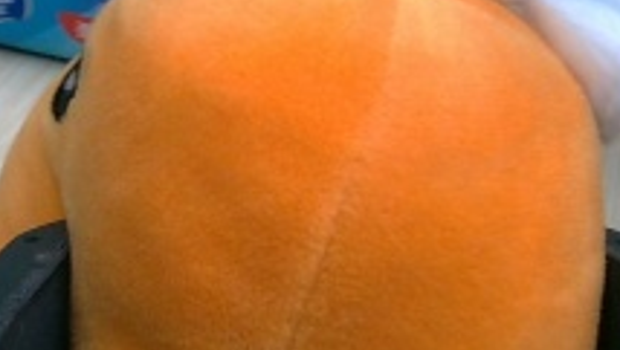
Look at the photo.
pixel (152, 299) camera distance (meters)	0.065
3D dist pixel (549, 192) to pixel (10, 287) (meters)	0.060
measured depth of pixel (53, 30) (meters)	0.257
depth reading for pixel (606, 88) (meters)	0.084
